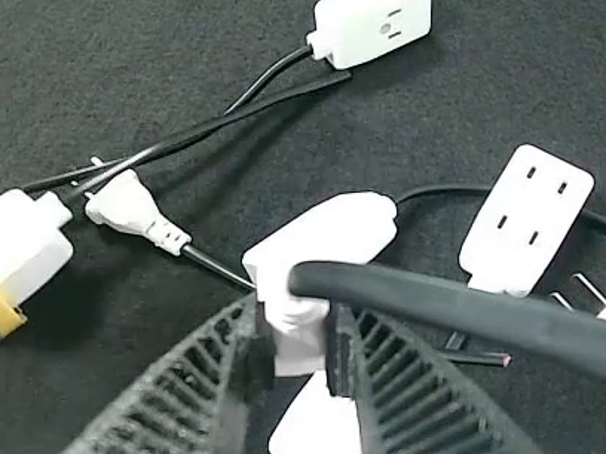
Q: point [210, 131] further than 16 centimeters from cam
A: yes
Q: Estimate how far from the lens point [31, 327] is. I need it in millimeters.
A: approx. 253 millimeters
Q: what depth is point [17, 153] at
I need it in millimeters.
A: approx. 292 millimeters
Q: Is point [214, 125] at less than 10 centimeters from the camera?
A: no
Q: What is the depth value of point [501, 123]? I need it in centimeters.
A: approx. 27.3 centimeters
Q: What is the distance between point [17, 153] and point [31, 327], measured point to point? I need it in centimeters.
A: approx. 8.1 centimeters
